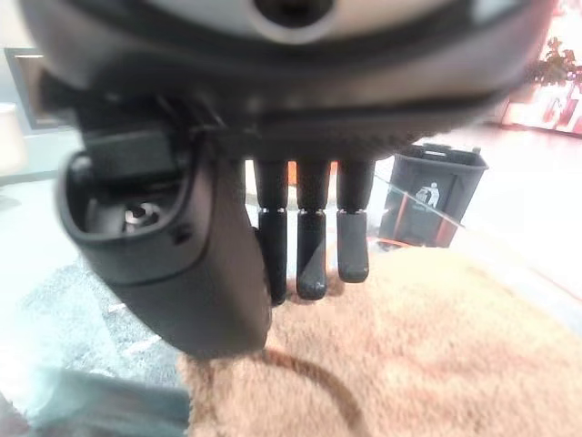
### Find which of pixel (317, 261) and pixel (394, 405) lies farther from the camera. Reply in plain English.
Checking pixel (317, 261) against pixel (394, 405), the farther from the camera turns out to be pixel (317, 261).

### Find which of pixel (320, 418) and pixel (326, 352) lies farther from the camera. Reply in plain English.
Checking pixel (320, 418) against pixel (326, 352), the farther from the camera turns out to be pixel (326, 352).

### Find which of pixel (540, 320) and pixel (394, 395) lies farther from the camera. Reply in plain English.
Checking pixel (540, 320) against pixel (394, 395), the farther from the camera turns out to be pixel (540, 320).

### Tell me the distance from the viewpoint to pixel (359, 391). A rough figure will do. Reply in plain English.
The scene depth at pixel (359, 391) is 11 centimeters.

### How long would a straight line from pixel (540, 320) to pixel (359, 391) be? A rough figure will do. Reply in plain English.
The distance separating pixel (540, 320) and pixel (359, 391) is roughly 11 centimeters.

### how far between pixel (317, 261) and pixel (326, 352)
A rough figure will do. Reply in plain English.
In the real scene, pixel (317, 261) and pixel (326, 352) are separated by 4 centimeters, point to point.

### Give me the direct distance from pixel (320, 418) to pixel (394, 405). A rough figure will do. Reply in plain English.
The distance separating pixel (320, 418) and pixel (394, 405) is roughly 3 centimeters.

